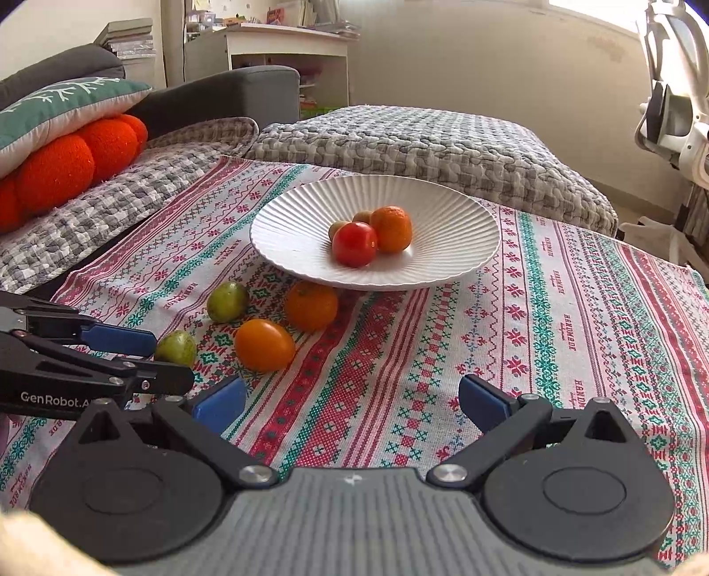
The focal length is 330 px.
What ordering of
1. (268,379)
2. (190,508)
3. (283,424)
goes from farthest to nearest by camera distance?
1. (268,379)
2. (283,424)
3. (190,508)

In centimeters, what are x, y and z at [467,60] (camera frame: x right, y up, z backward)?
(63.9, 132.4, -136.9)

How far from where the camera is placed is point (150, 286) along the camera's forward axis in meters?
0.270

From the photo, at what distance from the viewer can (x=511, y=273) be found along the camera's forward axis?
0.894 feet

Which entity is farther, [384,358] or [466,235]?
[466,235]

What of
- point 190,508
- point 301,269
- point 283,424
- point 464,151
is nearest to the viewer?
point 190,508

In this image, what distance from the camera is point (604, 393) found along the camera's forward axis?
167 mm

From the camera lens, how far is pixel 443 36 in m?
1.329

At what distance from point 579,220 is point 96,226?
25.74 inches

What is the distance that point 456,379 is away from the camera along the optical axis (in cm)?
18.5

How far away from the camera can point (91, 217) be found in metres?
0.327

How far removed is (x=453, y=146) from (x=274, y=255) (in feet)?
1.086

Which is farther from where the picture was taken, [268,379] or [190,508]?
[268,379]

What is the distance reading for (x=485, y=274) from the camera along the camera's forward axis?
0.271 meters

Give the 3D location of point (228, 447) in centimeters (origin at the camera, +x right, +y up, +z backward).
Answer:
(-2.7, -3.2, -6.4)

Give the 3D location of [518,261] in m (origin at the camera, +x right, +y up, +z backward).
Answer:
(0.163, 0.038, -0.291)

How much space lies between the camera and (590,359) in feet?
0.639

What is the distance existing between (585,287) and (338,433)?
26.7cm

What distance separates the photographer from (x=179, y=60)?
3.059ft

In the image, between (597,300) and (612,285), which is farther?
(612,285)

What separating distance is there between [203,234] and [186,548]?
1.160ft

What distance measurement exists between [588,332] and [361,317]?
18.4 centimetres

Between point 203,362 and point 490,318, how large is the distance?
0.204m
